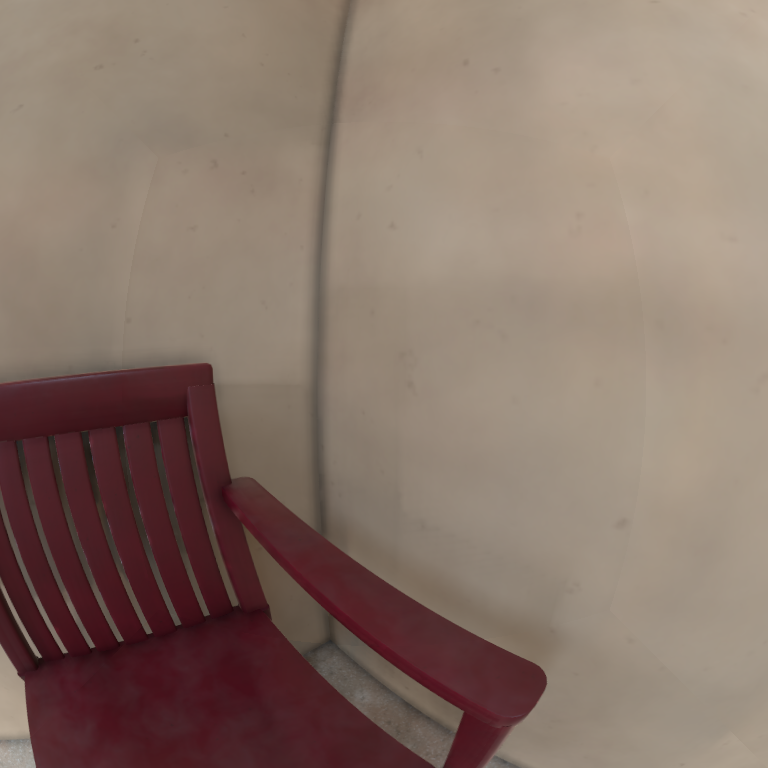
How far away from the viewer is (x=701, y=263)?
0.198 metres

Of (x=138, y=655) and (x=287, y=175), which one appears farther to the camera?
(x=287, y=175)

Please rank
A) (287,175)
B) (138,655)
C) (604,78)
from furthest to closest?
(287,175), (138,655), (604,78)

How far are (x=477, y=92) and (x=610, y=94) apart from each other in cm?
18.8

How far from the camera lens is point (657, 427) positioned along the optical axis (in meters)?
0.250

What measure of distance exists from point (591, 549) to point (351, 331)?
47.8 centimetres

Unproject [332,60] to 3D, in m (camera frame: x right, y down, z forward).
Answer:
(-0.117, -0.736, 0.499)

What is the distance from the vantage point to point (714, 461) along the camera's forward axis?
204 millimetres

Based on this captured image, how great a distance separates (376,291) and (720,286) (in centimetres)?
45.7

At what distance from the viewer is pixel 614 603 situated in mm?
272

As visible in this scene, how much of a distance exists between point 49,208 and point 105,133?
0.140 meters

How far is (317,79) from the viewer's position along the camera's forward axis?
1.613 feet

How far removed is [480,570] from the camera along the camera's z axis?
41.1 centimetres

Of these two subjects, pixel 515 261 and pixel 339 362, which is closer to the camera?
pixel 515 261

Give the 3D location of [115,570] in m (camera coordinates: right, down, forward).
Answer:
(-0.370, 0.257, 0.302)

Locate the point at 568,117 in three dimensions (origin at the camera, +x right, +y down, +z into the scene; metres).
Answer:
(0.214, -0.309, 0.257)

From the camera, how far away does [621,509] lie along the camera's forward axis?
27.7cm

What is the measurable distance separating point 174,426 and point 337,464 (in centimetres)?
31.5

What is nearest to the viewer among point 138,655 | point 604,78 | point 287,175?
point 604,78

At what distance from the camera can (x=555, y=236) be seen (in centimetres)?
30.5

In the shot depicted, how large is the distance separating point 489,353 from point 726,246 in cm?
30.1

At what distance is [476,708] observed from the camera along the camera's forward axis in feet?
0.459
